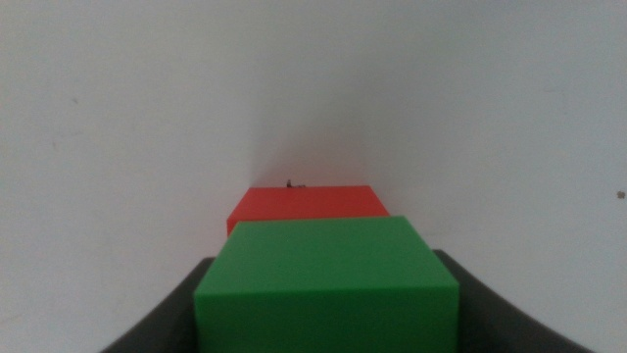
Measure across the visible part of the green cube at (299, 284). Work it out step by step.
Real size ≈ 5.4 cm
Edges: (199, 284), (458, 284)
Size in pixels = 458 − 199 = 259 px
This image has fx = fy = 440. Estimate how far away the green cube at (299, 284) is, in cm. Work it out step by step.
Depth = focal length × real size / size in pixels = 440 × 5.4 / 259 = 9.2 cm
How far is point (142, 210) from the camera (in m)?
0.18
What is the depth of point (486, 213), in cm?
18.4
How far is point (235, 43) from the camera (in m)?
0.17
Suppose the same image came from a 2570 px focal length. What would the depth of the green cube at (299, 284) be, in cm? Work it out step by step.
Depth = focal length × real size / size in pixels = 2570 × 5.4 / 259 = 53.6 cm
